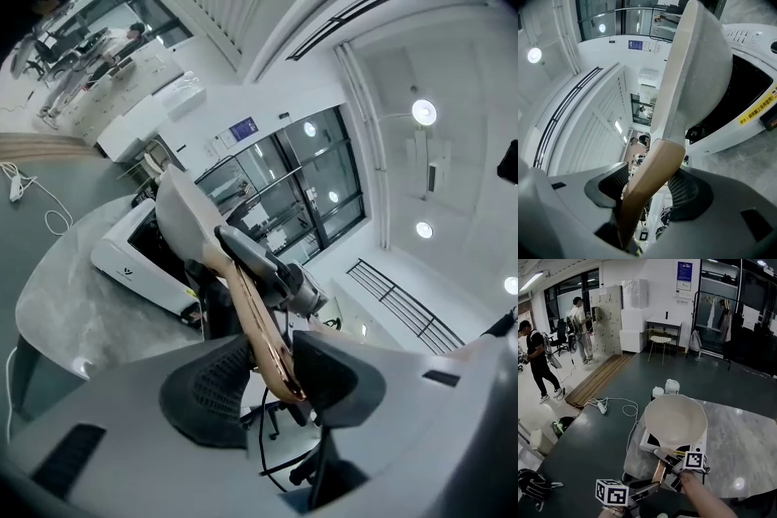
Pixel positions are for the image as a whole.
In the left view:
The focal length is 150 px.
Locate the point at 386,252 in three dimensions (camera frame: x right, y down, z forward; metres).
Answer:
(4.170, -0.220, 4.109)

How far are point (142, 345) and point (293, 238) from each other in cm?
372.5

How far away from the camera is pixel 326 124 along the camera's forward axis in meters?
2.521

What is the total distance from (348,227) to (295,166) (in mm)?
2537

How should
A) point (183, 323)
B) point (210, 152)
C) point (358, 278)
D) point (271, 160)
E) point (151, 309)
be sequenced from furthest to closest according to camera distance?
point (358, 278) > point (271, 160) > point (210, 152) > point (183, 323) > point (151, 309)

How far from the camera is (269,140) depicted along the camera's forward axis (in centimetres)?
245.4

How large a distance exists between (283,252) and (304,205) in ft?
4.068

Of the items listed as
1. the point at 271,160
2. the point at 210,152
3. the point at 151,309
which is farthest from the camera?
the point at 271,160

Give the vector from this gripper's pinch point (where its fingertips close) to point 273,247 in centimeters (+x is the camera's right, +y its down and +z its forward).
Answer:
(33.5, -33.5, 354.4)

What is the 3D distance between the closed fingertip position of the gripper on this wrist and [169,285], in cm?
23.0

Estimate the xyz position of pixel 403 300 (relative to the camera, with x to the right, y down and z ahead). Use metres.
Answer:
(3.745, 1.104, 2.936)

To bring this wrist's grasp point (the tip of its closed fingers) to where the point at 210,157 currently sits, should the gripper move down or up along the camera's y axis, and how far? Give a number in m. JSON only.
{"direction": "up", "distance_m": 1.687}

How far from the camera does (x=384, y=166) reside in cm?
263.2

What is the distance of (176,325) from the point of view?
302 millimetres

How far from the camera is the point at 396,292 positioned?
317.4 centimetres

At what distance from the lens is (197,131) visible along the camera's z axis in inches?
74.42

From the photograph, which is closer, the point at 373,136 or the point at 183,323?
the point at 183,323

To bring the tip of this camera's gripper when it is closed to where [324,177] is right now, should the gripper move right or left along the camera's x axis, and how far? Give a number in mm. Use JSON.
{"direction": "right", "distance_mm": 1508}

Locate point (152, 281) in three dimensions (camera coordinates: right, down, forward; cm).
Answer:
(-18.8, 4.0, 24.3)

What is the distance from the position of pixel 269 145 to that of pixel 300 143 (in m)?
0.709

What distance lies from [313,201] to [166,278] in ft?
11.783

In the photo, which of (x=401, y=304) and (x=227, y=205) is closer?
(x=227, y=205)

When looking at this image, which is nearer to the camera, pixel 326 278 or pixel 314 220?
pixel 314 220

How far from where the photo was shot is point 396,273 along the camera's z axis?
348.4 cm

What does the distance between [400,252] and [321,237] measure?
287.8 centimetres

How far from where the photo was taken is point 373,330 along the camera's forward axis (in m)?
3.350

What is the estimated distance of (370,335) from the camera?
141.58 inches
